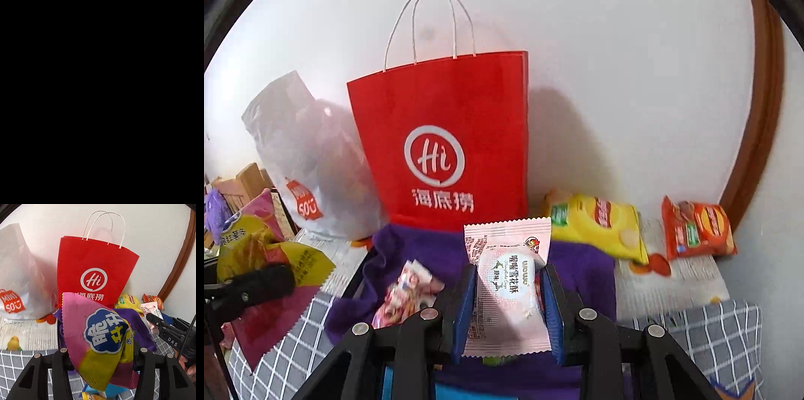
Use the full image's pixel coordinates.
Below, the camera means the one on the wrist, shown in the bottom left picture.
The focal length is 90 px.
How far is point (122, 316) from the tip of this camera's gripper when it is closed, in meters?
0.292

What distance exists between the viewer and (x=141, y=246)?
352 millimetres

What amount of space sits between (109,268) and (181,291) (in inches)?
23.02

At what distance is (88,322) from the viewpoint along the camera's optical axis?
72 millimetres

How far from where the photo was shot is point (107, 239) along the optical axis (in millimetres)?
310

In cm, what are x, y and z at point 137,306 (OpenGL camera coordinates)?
(20.7, -2.0, -45.3)

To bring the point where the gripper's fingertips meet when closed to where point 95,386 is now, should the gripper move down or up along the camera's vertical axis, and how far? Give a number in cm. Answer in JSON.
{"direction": "down", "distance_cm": 3.3}

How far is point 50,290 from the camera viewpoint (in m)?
0.308

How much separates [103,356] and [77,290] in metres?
0.254

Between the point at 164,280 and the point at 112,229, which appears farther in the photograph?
the point at 164,280

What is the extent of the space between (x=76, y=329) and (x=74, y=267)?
21.1cm

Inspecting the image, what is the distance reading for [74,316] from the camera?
7.3 cm

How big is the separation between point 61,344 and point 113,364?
21.2cm

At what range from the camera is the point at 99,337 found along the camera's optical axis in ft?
0.220

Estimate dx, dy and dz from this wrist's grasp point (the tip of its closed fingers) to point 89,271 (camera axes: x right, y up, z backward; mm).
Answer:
(-33, 133, -129)

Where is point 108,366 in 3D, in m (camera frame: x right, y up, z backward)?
(0.008, -0.052, -0.062)

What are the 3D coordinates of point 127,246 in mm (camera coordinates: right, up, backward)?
(126, 250, -344)

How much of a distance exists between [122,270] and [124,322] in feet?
0.763

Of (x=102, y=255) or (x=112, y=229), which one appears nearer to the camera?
(x=102, y=255)

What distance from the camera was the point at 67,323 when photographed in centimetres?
7.0

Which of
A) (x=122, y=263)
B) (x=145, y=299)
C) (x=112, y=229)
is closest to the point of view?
(x=122, y=263)

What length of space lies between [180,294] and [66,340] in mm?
731

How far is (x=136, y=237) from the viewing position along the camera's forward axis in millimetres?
316

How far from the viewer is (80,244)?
7.68 inches

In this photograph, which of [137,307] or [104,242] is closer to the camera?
[104,242]

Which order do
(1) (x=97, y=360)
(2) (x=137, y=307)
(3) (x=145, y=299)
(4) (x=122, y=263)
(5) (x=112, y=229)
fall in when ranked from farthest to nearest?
(3) (x=145, y=299), (2) (x=137, y=307), (5) (x=112, y=229), (4) (x=122, y=263), (1) (x=97, y=360)

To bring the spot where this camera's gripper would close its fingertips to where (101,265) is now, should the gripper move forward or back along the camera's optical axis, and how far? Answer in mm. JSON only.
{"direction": "forward", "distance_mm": 124}
